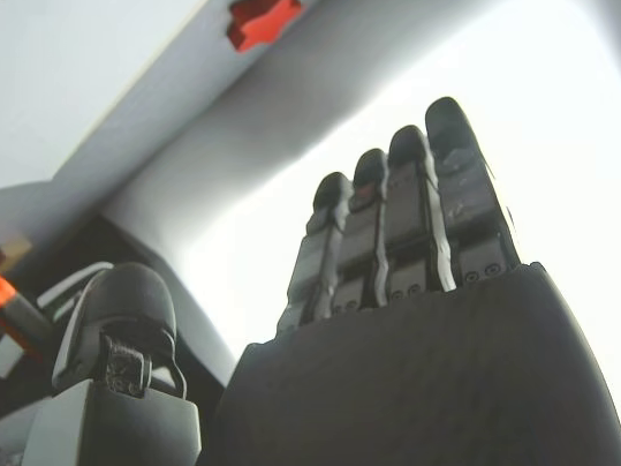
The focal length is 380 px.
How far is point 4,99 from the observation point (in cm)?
19.0

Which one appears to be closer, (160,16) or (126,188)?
(160,16)

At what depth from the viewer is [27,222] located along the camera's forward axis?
1.238 feet

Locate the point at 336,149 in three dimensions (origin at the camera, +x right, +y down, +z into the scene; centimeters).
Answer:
(2.7, -8.6, 39.3)

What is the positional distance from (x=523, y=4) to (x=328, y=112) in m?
0.182

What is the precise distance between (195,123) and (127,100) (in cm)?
14.6

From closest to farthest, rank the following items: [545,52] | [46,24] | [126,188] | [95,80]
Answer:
1. [46,24]
2. [95,80]
3. [545,52]
4. [126,188]

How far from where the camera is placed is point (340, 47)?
1.161ft

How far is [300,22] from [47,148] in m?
0.234

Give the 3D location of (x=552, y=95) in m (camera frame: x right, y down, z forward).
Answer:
(0.207, -0.118, 0.321)

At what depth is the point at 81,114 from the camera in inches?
9.92

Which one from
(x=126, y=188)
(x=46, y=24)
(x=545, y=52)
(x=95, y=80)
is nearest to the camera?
(x=46, y=24)

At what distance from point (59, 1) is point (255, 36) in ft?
0.476

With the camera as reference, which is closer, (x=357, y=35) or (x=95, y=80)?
(x=95, y=80)

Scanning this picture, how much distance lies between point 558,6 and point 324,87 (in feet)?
0.659

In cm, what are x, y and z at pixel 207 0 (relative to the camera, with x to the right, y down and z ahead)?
(-5.9, -13.5, 22.9)

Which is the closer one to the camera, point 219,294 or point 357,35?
point 357,35

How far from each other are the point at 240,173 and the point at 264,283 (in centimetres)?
13.8

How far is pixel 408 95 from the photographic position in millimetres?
352

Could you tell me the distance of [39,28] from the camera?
0.164 meters

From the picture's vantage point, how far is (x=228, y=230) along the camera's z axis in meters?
0.459

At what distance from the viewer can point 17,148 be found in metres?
0.238

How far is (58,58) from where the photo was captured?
18.8 cm
